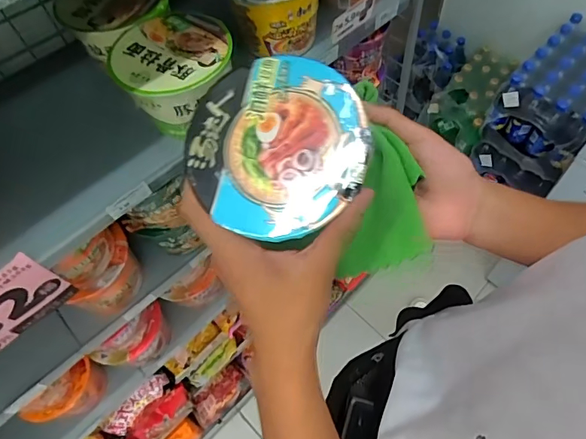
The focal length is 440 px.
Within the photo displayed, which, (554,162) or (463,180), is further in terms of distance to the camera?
(554,162)

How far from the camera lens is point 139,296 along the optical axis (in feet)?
2.409

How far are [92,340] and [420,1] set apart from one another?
2.500 ft

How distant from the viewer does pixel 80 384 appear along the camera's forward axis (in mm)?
839

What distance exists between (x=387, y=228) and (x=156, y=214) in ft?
1.357

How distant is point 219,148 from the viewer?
26.0 cm

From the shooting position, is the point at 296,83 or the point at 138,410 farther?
the point at 138,410

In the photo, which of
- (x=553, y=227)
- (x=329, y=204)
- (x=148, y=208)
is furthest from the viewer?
(x=148, y=208)

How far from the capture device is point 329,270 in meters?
0.296

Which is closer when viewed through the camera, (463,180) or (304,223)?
(304,223)

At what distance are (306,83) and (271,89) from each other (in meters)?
0.021

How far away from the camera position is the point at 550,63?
3.692ft

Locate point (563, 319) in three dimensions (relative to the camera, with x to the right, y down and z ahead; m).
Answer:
(0.162, 0.059, 0.254)

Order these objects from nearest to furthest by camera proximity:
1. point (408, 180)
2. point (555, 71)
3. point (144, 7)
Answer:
point (408, 180)
point (144, 7)
point (555, 71)

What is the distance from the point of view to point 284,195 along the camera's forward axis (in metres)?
0.247

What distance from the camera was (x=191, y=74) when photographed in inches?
19.50

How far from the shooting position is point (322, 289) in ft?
0.982

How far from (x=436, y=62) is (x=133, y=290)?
52.60 inches

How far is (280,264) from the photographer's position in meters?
0.289

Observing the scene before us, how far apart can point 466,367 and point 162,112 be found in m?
0.412

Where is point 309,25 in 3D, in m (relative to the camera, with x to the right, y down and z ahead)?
(0.024, -0.270, 0.599)

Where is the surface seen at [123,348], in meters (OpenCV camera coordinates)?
(-0.306, 0.233, 0.840)

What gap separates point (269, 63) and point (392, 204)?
0.481 ft
